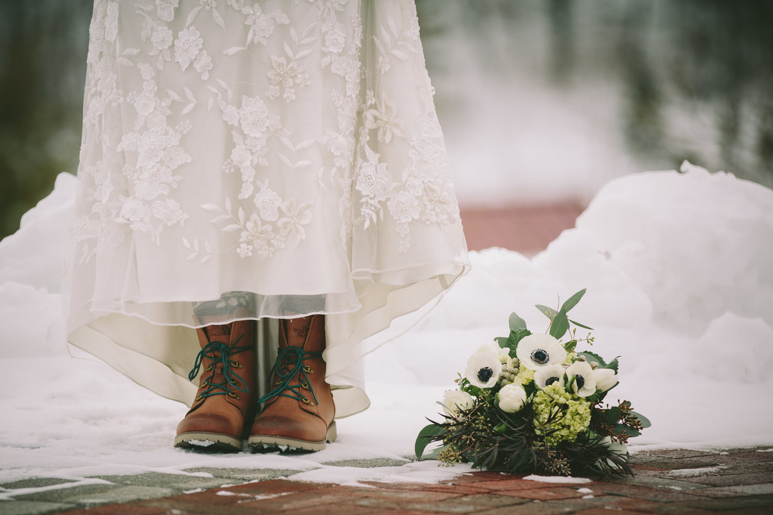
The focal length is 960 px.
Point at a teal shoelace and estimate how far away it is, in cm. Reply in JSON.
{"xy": [228, 371], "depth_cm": 139.8}
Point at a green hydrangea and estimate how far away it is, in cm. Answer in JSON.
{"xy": [560, 414], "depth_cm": 120.4}
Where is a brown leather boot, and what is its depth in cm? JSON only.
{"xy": [221, 390], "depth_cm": 138.4}
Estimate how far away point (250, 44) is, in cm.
134.1
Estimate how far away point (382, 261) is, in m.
1.373
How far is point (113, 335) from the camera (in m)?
1.468
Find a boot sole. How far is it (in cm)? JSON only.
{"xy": [290, 442], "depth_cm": 130.5}
